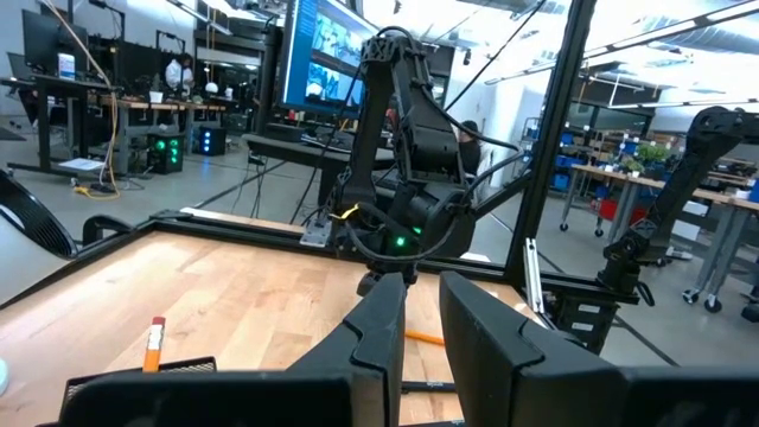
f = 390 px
move to the orange pencil at (151,362) in tool frame (millimetres) = left 146, then down 101, then forward 84
